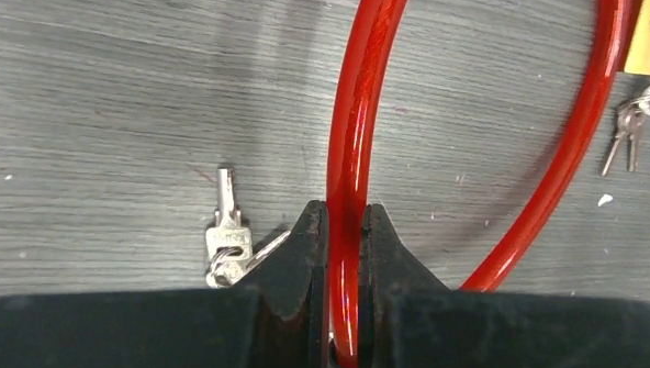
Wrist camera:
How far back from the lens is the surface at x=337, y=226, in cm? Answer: 11.9 centimetres or so.
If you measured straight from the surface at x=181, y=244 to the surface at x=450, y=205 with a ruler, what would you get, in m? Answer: The distance is about 0.126 metres.
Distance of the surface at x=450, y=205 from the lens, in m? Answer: 0.233 metres from the camera.
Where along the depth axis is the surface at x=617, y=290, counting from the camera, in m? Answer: I'd estimate 0.303 metres.
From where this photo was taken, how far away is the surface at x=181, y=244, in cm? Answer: The depth is 19.6 centimetres.
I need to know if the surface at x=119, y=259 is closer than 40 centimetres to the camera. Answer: yes
